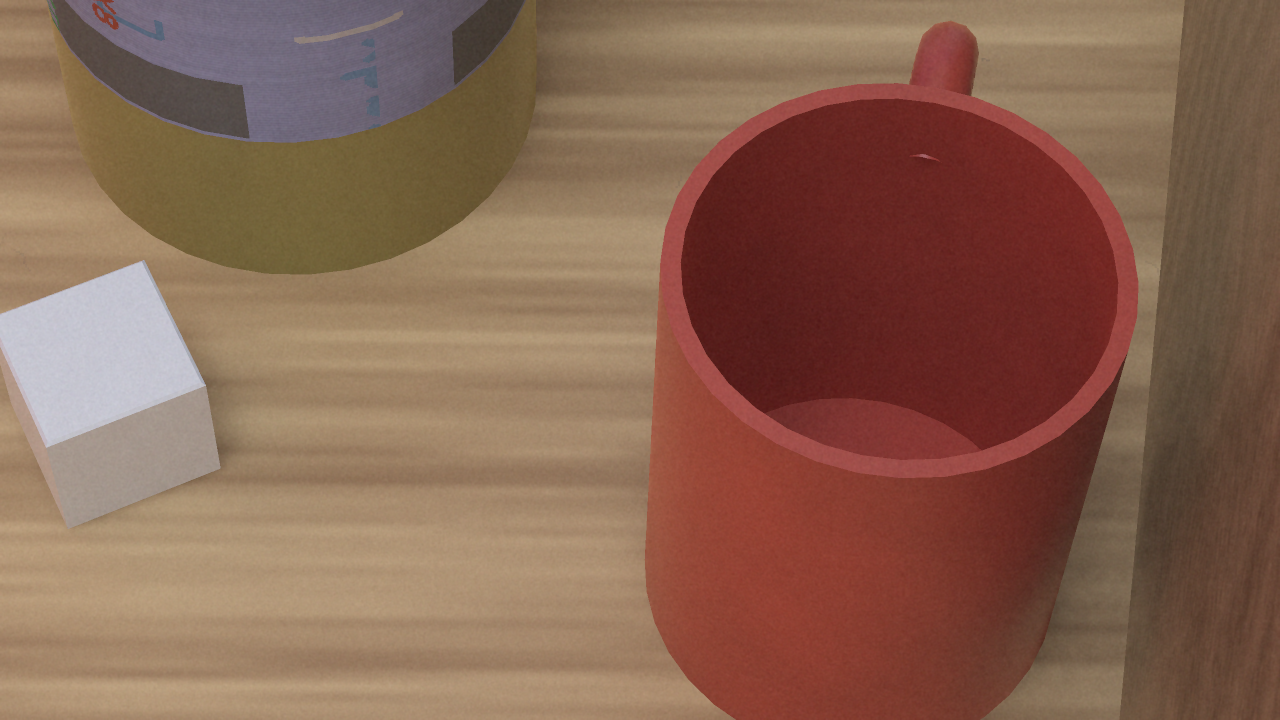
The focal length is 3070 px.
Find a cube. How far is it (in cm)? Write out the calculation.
Location: (107, 393)
Edges: (67, 289), (149, 496)
Apparent size = √((149 − 67)² + (496 − 289)²) = 223 px
Physical size ≈ 3.9 cm
Distance from the camera = focal length × physical size ÷ apparent size = 3070 × 3.9 ÷ 223 = 53.7 cm
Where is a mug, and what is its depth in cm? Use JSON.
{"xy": [882, 343], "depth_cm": 52.5}
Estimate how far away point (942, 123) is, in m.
0.472
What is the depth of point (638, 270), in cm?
56.0
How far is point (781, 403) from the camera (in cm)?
53.8
